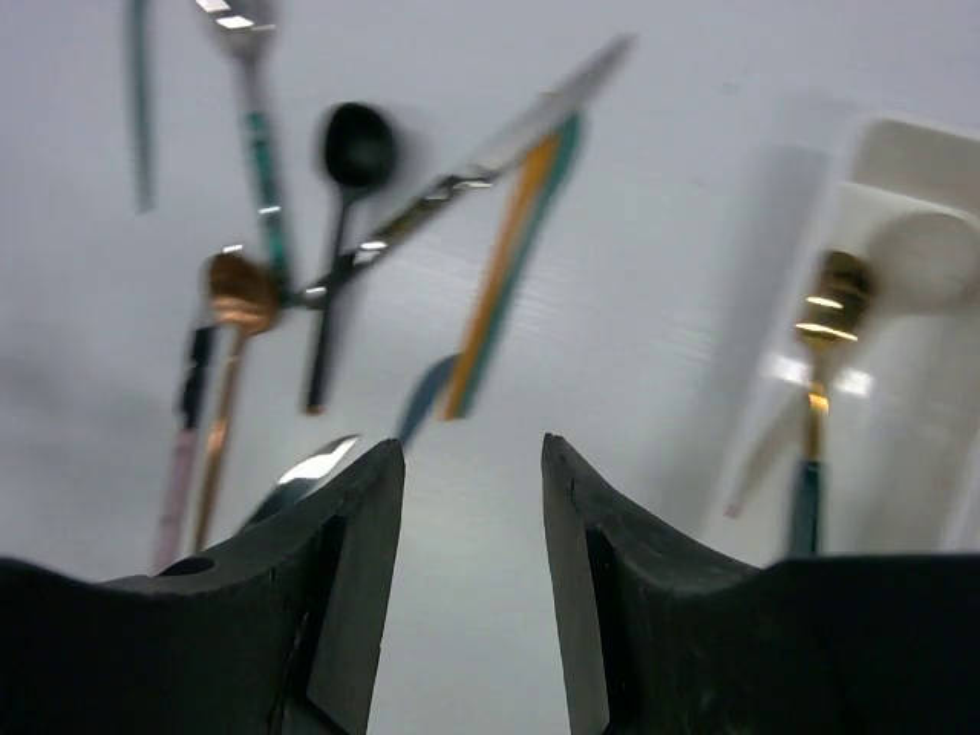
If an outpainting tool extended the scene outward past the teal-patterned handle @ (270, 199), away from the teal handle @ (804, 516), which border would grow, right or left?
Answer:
left
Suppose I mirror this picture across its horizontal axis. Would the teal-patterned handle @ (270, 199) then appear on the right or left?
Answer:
left
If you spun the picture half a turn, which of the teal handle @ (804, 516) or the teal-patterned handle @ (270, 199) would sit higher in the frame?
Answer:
the teal handle
